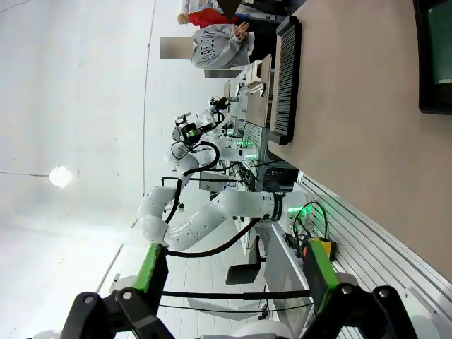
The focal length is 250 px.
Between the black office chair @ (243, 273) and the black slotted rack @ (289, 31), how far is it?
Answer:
247 centimeters
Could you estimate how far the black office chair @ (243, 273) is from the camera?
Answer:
268 centimeters
